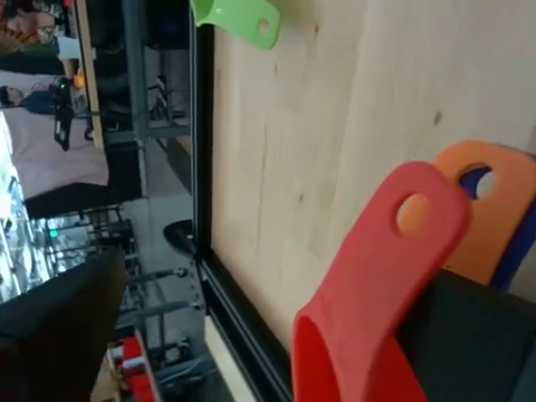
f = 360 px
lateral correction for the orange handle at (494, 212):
right
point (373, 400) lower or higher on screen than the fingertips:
lower
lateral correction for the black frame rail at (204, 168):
left
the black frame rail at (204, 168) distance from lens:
43 centimetres
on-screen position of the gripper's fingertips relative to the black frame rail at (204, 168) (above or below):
below
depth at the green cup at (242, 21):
25 centimetres
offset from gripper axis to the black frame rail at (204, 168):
left 3 centimetres and down 5 centimetres
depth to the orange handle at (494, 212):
10 centimetres
